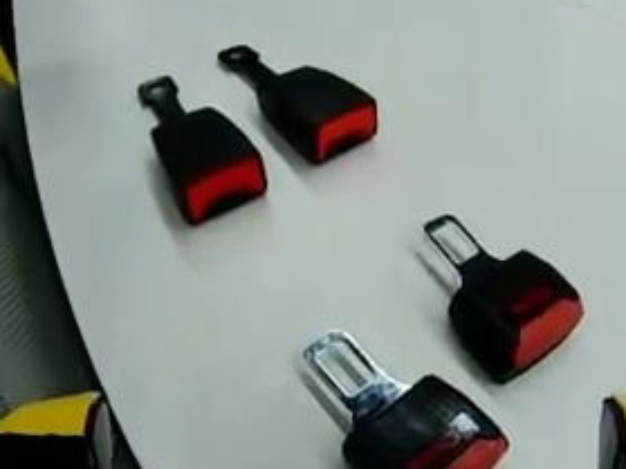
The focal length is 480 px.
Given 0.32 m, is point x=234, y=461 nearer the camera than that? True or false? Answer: true
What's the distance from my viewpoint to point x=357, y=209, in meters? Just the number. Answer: 0.279
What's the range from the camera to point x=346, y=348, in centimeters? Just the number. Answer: 21.9
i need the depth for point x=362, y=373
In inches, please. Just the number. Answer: 8.3
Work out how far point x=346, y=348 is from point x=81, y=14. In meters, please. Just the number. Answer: 0.502
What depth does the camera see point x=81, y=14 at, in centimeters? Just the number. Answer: 47.9
